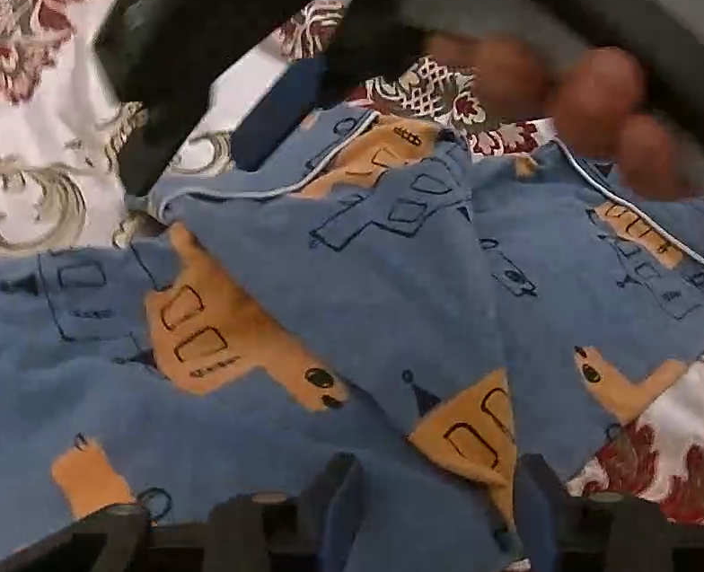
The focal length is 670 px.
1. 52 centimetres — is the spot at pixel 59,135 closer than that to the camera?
yes
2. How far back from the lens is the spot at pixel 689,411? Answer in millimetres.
approximately 219 millimetres
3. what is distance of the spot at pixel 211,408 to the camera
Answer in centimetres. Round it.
approximately 19 centimetres
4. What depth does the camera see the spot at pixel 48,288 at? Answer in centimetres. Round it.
approximately 21 centimetres
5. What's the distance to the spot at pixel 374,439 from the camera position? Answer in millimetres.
approximately 187 millimetres
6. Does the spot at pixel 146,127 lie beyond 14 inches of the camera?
no
